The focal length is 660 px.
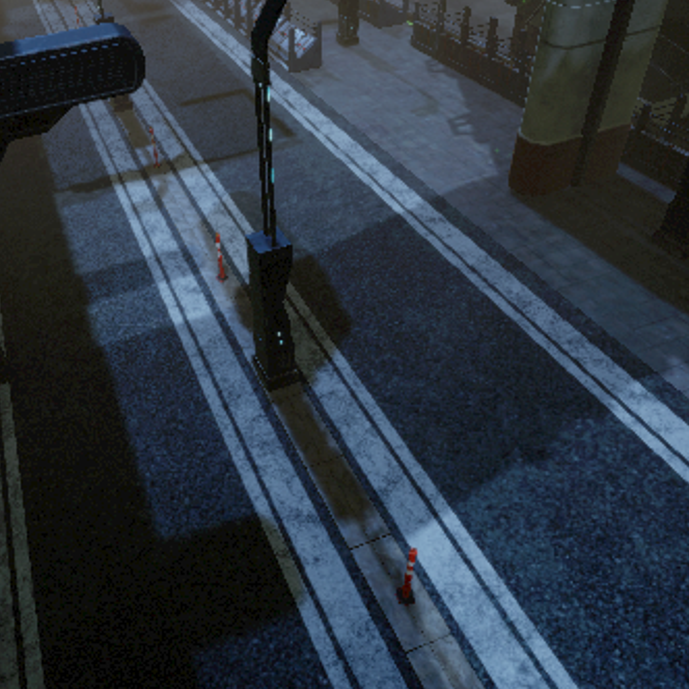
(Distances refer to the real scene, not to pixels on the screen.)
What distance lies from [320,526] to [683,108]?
11.7 metres

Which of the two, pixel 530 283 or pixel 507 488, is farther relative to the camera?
pixel 530 283

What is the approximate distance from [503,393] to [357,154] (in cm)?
752

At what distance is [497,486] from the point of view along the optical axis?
896 cm

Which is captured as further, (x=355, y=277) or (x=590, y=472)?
(x=355, y=277)

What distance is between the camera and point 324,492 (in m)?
8.70

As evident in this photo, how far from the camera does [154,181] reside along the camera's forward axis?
1438 centimetres

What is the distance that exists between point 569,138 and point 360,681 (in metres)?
10.3

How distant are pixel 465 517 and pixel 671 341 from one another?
184 inches

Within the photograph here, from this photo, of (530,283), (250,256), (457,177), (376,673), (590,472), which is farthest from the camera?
(457,177)

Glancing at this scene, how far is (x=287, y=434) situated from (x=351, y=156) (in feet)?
26.8

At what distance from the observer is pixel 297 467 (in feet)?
29.6

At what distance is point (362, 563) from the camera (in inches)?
317

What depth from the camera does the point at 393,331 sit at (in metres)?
11.0

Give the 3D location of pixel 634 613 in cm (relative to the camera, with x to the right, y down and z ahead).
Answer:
(295, 280, 791)

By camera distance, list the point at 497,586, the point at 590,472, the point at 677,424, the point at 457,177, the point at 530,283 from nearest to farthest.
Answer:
the point at 497,586, the point at 590,472, the point at 677,424, the point at 530,283, the point at 457,177

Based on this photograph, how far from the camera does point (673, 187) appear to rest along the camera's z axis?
14.2 meters

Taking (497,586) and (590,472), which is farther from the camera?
(590,472)

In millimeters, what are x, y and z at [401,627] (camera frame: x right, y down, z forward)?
(541, 3006, 7550)

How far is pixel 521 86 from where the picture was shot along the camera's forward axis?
16900 mm

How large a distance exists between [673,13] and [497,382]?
9.51 metres

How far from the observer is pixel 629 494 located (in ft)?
29.5

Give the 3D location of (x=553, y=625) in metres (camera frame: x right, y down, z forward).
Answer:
(2.10, 2.93, 7.73)
